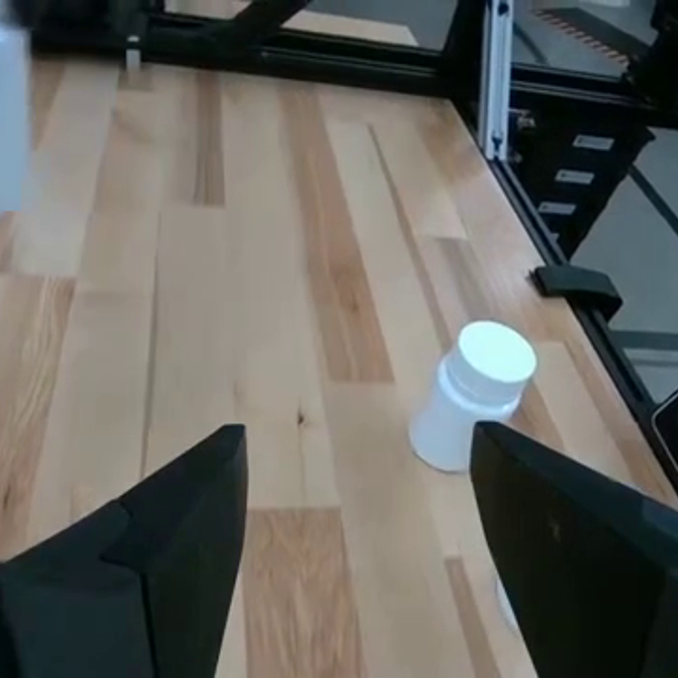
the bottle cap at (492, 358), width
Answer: 3.3 cm
